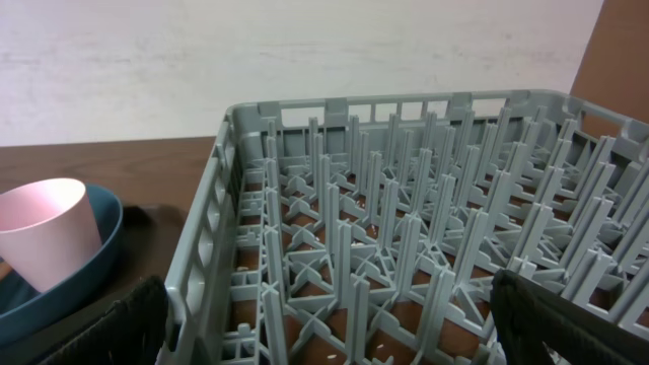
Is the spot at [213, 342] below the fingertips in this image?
Yes
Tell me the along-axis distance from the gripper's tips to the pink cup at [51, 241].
13.8 cm
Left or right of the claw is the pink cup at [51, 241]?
Left
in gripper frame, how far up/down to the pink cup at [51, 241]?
7.8 cm down
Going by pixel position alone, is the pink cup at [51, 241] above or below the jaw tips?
Above
